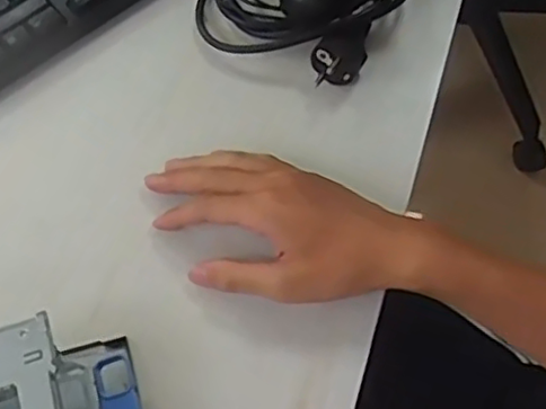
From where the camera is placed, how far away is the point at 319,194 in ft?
1.48

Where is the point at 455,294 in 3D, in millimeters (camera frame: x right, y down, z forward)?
(109, 54, 446)

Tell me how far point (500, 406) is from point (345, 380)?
1.054 feet

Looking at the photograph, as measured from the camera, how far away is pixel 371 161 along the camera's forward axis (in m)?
0.54

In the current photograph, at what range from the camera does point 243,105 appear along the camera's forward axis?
1.793 feet

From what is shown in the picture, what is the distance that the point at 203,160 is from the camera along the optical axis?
0.50 metres

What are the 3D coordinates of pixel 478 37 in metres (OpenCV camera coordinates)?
(0.392, -0.321, 1.406)

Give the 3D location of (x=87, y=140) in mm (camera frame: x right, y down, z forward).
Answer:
(-137, -47, 521)

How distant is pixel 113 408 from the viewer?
424 millimetres

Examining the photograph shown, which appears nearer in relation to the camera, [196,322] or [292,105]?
[196,322]

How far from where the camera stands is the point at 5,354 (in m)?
0.40

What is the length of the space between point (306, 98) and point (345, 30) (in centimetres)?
5.8

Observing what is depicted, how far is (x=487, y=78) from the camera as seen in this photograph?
139.2 cm

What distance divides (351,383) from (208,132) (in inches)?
8.23

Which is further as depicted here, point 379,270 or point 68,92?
point 68,92

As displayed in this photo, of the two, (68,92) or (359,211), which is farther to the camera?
(68,92)

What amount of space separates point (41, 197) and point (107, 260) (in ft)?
0.23

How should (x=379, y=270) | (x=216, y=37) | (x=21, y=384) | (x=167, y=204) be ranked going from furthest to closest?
(x=216, y=37) > (x=167, y=204) > (x=379, y=270) > (x=21, y=384)

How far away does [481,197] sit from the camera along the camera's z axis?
4.348 feet

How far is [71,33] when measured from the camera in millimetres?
556

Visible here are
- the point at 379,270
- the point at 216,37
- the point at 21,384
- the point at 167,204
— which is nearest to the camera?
the point at 21,384

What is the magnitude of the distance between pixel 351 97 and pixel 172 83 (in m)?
0.14

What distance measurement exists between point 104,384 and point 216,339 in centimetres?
7.7
